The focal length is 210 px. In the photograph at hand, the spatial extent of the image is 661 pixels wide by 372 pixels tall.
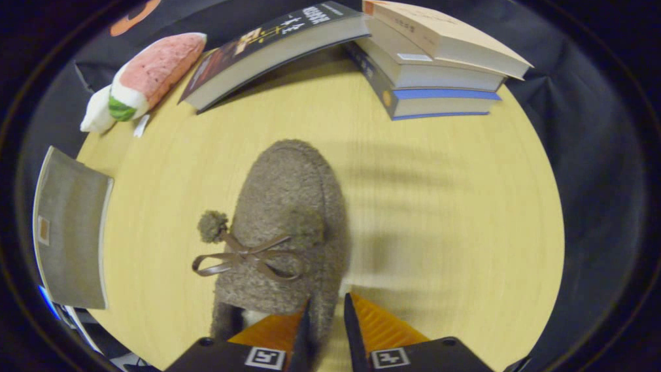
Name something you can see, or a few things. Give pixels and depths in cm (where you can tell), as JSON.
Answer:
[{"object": "wooden table", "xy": [465, 226], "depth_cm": 17.3}, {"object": "grey storage box", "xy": [71, 226]}, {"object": "fuzzy brown shoe", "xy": [288, 226]}]

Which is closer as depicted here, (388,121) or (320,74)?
(388,121)

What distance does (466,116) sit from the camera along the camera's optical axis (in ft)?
0.773

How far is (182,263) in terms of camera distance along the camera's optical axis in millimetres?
169

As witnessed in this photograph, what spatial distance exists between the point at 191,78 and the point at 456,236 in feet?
1.452

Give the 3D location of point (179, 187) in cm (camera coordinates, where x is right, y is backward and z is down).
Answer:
(-18.2, -20.6, -0.2)

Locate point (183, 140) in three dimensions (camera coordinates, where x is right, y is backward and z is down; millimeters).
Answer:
(-206, -238, -79)

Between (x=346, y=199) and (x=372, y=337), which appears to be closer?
(x=372, y=337)

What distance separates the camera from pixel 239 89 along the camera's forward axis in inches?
10.69

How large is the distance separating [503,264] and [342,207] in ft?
0.623

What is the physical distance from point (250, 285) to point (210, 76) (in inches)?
11.10

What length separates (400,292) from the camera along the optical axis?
0.151 meters

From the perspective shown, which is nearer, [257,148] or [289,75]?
[257,148]

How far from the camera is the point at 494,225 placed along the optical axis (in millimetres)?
171

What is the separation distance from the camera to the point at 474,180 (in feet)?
0.638

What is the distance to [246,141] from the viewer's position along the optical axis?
8.89 inches

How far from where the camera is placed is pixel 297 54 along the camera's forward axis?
20.4cm

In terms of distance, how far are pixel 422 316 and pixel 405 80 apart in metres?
0.262
